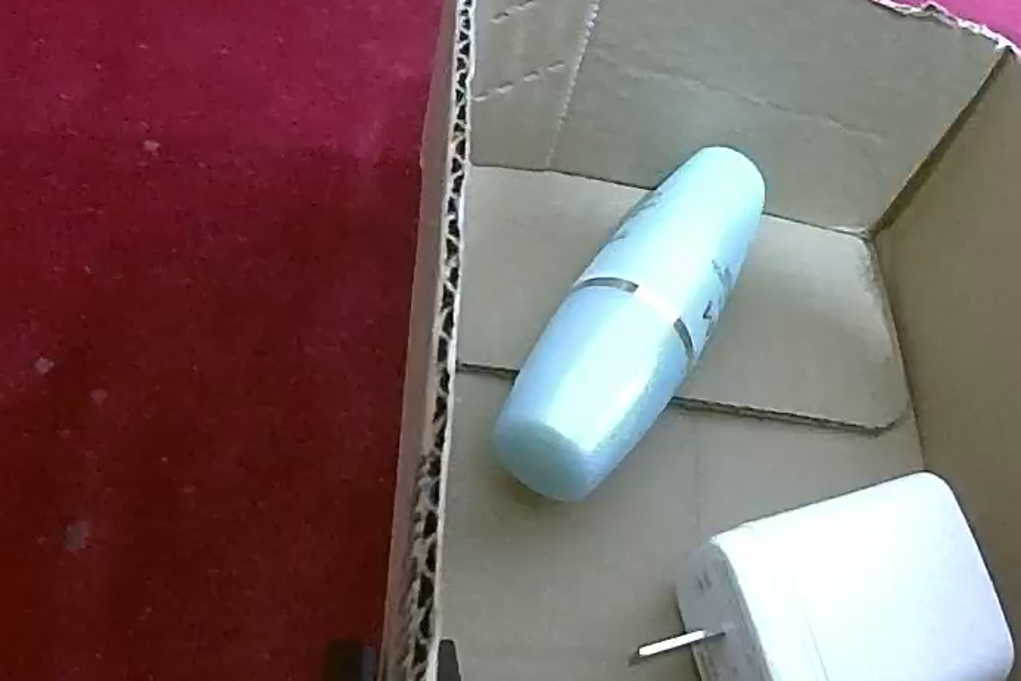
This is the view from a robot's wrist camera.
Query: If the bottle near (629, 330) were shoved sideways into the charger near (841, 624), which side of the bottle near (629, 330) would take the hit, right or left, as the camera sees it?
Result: right
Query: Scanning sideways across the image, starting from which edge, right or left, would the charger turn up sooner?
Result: right
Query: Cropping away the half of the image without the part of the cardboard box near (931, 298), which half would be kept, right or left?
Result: right
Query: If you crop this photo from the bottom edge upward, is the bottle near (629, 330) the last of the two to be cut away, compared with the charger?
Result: yes
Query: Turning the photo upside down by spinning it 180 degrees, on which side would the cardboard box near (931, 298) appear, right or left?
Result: left
